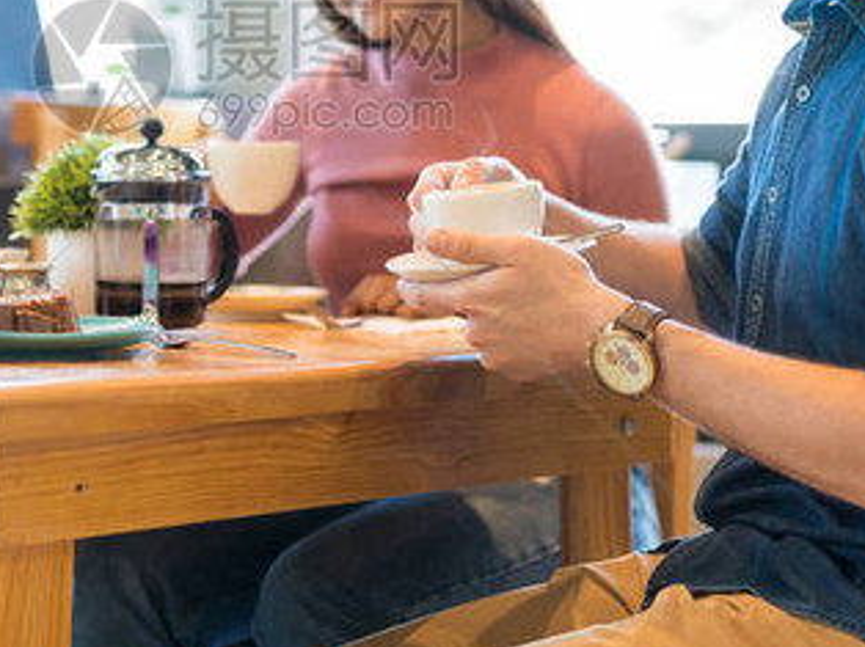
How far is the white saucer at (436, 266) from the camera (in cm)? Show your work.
Opposite edges: (387, 268), (486, 268)
Actual size ≈ 6.8 cm
Size in the image = 486 - 387 = 99 px
Focal length ≈ 2010 px
Depth = focal length * actual size / size in the image = 2010 * 6.8 / 99 = 138.1 cm
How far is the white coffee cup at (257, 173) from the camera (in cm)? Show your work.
Opposite edges: (207, 169), (300, 169)
Actual size ≈ 8.4 cm
Size in the image = 300 - 207 = 93 px
Depth = focal length * actual size / size in the image = 2010 * 8.4 / 93 = 181.5 cm
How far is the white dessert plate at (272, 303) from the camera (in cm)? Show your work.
Opposite edges: (208, 305), (323, 305)
Actual size ≈ 10.4 cm
Size in the image = 323 - 208 = 115 px
Depth = focal length * actual size / size in the image = 2010 * 10.4 / 115 = 181.8 cm
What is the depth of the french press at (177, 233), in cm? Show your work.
Opposite edges: (160, 119), (160, 325)
Actual size ≈ 17.7 cm
Size in the image = 325 - 119 = 206 px
Depth = focal length * actual size / size in the image = 2010 * 17.7 / 206 = 172.7 cm
